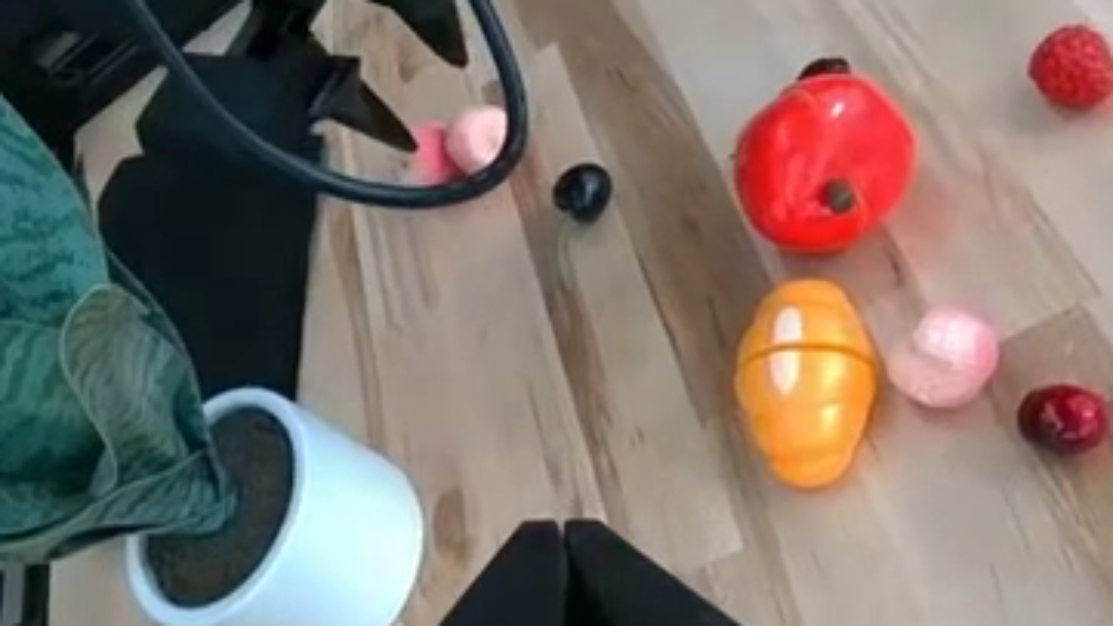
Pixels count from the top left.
What would you say the width of the strawberry located at (x=1074, y=63) is?
A. 10.5 centimeters
B. 5.5 centimeters
C. 19.8 centimeters
D. 2.9 centimeters
Answer: D
distance camera the cherry located at (x=1062, y=414)
A. 28.6 centimeters
B. 138.1 centimeters
C. 48.3 centimeters
D. 81.7 centimeters
Answer: A
What's the depth to the strawberry located at (x=1074, y=63)?
A. 133.2 centimeters
B. 16.2 centimeters
C. 32.7 centimeters
D. 66.0 centimeters
Answer: C
